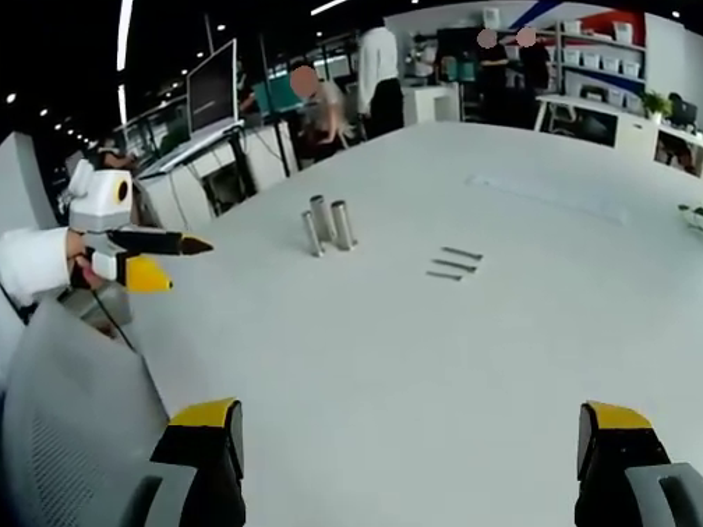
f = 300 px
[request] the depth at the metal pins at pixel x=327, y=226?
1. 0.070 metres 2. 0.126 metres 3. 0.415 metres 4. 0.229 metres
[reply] 3
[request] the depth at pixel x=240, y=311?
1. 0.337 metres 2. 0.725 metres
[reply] 1
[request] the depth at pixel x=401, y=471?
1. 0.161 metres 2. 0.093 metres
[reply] 1
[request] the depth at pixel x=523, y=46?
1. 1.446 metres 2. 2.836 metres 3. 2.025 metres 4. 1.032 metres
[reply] 2
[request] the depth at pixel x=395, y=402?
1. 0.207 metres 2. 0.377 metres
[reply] 1
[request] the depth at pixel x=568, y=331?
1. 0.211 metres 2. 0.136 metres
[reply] 1
